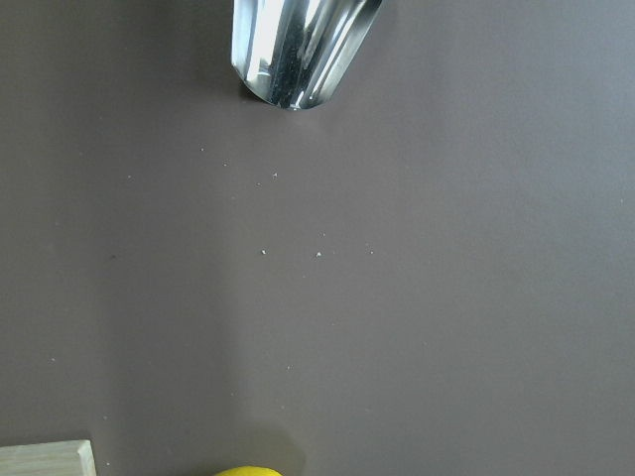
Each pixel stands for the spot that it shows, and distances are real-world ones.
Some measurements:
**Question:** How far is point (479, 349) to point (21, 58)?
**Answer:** 38.7cm

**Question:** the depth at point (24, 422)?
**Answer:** 34.2cm

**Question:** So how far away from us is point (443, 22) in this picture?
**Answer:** 31.7cm

